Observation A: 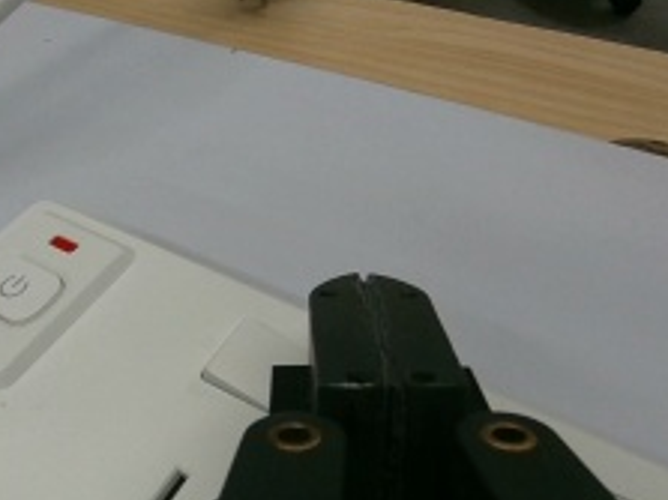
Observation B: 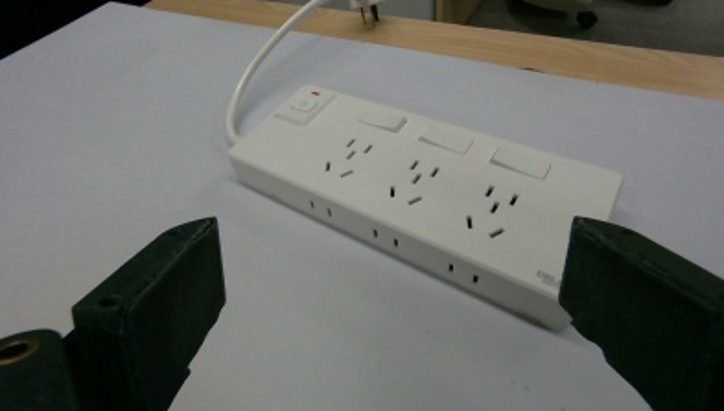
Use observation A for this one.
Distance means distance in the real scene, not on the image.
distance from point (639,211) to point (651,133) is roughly 7 cm
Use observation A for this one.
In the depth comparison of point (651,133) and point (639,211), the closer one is point (639,211).
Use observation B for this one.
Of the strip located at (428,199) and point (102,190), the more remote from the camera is point (102,190).
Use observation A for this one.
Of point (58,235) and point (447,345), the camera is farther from point (58,235).
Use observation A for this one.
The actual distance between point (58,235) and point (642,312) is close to 13 cm.
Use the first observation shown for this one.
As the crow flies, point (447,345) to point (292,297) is 8 cm.
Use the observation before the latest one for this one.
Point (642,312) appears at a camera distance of 15 cm.
